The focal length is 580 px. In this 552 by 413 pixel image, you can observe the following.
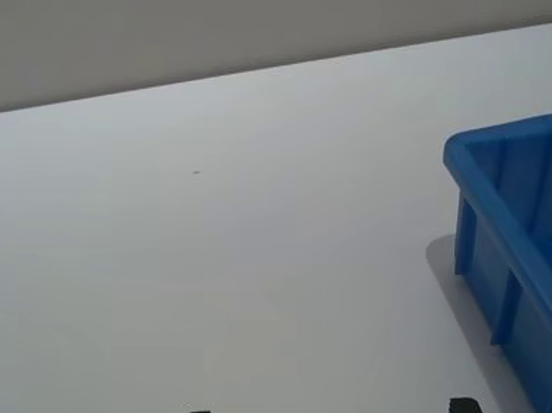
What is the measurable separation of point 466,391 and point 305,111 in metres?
0.242

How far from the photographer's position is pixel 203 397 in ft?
0.813

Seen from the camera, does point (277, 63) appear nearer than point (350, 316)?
No

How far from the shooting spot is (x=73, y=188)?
1.209 feet

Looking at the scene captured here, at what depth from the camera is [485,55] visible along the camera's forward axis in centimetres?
46.1

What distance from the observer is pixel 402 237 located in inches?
12.28

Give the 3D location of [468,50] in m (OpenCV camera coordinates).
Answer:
(0.158, -0.129, 0.470)

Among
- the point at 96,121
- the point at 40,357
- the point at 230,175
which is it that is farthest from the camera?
the point at 96,121

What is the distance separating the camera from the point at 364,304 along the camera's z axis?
0.914 feet

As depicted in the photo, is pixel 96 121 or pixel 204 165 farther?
pixel 96 121

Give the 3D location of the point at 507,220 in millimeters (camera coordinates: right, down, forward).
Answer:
(85, 5, 207)

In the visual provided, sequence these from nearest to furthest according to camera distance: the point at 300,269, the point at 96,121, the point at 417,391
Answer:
the point at 417,391 → the point at 300,269 → the point at 96,121

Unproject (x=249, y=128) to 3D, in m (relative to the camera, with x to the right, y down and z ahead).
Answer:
(-0.018, -0.054, 0.406)

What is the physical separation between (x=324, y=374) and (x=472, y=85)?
27.4 cm

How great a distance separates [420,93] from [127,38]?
233mm

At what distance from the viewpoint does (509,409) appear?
229 millimetres

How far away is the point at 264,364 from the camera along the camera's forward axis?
0.258m

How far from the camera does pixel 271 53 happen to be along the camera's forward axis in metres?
0.489

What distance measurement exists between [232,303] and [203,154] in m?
0.132

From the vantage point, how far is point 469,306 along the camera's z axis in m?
0.272

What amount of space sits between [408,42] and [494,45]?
0.072 m

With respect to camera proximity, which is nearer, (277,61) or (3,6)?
(3,6)

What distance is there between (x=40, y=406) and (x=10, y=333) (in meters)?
0.048
